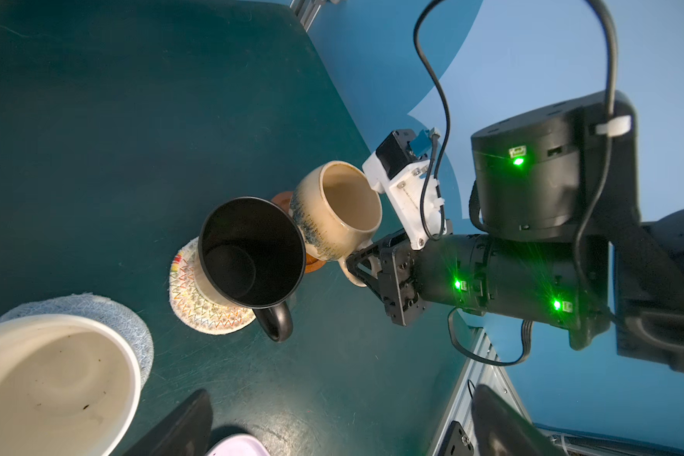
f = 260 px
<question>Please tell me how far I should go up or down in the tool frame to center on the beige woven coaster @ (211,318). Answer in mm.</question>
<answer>99 millimetres down</answer>
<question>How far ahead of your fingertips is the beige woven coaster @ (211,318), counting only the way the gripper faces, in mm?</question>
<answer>150 millimetres</answer>
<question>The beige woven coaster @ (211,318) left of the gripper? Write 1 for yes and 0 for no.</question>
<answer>1</answer>
